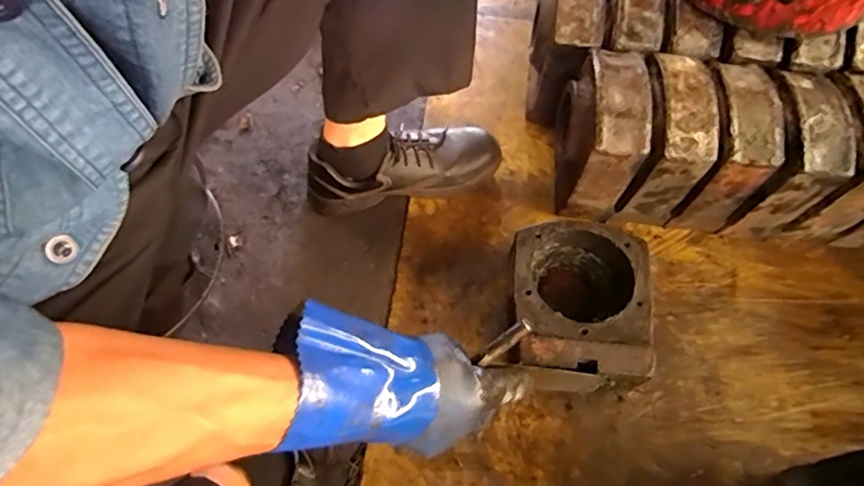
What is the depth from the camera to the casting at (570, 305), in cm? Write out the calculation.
Edges: (570, 219), (570, 392)
True size parallel to the image plane ≈ 21.1 cm
Apparent size = 392 − 219 = 173 px
Focal length ≈ 530 px
Depth = focal length × true size ÷ apparent size = 530 × 21.1 ÷ 173 = 64.6 cm
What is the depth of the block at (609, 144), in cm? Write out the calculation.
Edges: (610, 51), (594, 219)
True size parallel to the image plane ≈ 22.0 cm
Apparent size = √((610 − 594)² + (219 − 51)²) = 169 px
Depth = focal length × true size ÷ apparent size = 530 × 22.0 ÷ 169 = 69.0 cm
